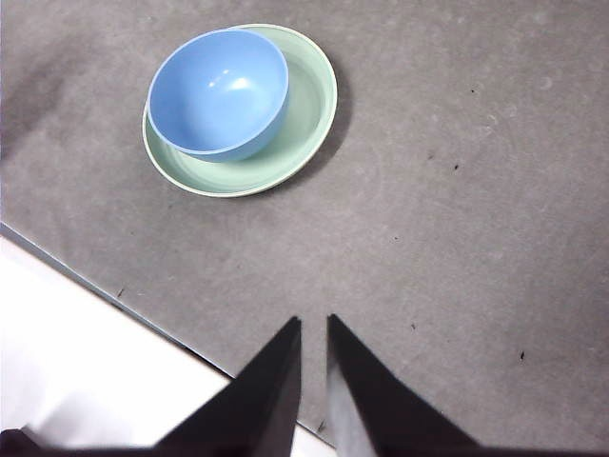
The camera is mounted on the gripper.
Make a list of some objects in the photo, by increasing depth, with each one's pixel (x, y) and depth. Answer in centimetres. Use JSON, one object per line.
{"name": "light green plate", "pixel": [312, 106], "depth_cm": 42.3}
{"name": "blue bowl", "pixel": [222, 95], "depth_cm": 44.1}

